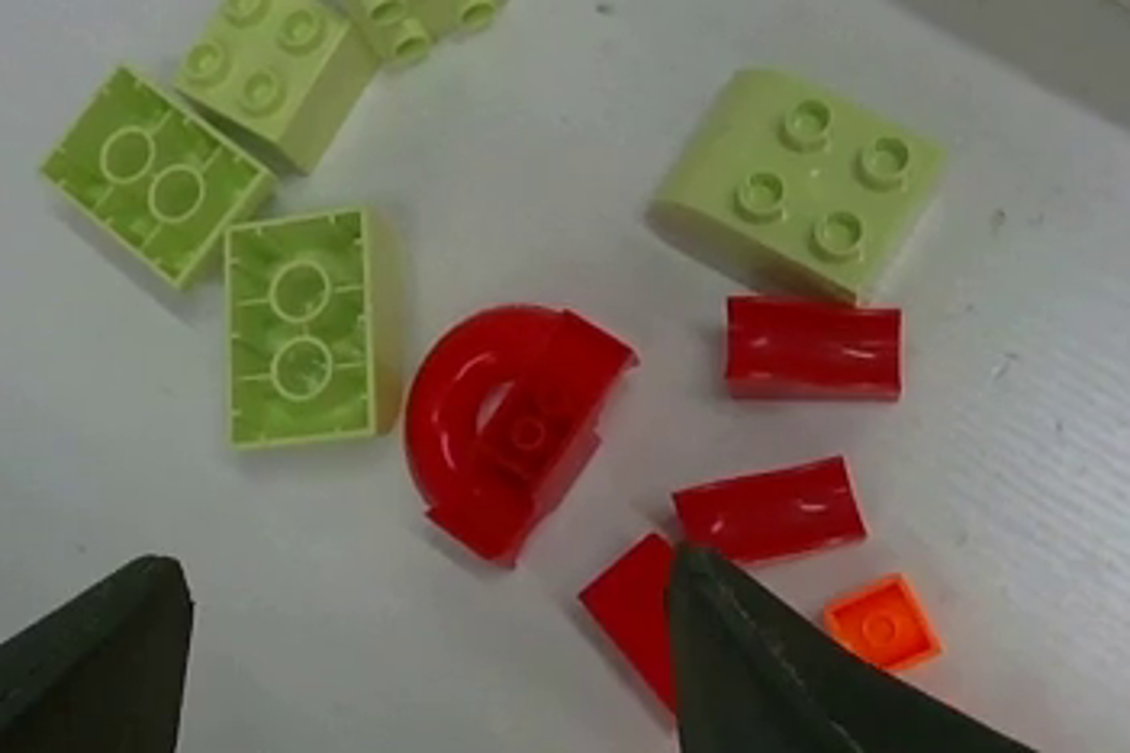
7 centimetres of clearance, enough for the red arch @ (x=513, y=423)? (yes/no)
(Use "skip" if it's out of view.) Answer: yes
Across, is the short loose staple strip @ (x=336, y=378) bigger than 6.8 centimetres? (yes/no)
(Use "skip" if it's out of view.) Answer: skip
